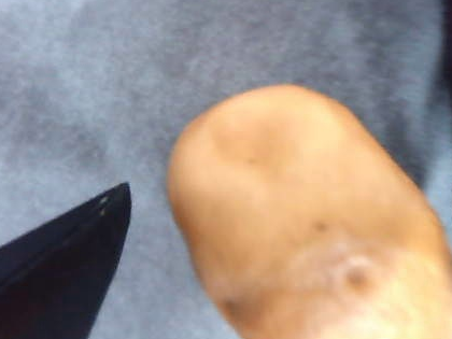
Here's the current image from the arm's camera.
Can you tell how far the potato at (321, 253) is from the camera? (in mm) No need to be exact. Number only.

107

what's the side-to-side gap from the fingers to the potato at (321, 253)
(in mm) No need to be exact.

right by 6

